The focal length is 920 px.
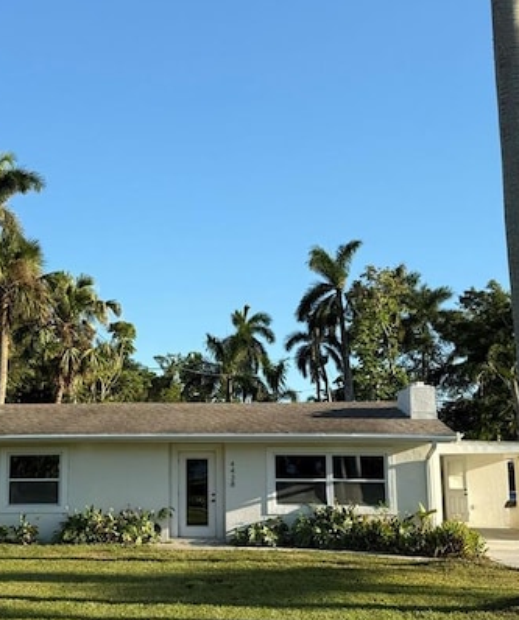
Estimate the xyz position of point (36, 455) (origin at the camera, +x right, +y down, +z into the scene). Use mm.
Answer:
(-5066, 3272, 21044)

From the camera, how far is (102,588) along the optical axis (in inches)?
534

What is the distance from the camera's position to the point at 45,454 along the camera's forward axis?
20990 mm

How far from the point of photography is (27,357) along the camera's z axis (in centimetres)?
4157

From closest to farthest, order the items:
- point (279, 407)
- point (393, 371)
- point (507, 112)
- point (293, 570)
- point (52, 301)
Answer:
point (507, 112) → point (293, 570) → point (279, 407) → point (52, 301) → point (393, 371)

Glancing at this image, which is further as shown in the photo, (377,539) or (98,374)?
(98,374)

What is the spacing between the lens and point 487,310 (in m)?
50.5

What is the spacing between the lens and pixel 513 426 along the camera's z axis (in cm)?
4956

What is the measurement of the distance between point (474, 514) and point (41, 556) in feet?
44.9

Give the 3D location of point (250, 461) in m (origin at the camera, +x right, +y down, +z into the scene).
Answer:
(-0.23, 3.32, 20.89)

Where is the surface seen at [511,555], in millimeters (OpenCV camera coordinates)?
(5011, 4832, 19444)

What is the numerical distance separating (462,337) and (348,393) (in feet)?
31.0

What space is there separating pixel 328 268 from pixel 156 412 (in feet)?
85.4

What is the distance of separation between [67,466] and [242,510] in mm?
4015

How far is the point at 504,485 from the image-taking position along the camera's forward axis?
27.1m

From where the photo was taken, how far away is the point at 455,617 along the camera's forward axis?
1136cm

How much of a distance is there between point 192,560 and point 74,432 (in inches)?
182

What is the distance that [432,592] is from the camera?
527 inches

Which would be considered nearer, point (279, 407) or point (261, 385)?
point (279, 407)

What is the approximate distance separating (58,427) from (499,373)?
106ft

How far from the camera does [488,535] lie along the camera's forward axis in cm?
2466

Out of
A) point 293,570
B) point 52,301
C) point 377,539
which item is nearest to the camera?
point 293,570

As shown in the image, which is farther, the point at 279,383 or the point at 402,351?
the point at 279,383
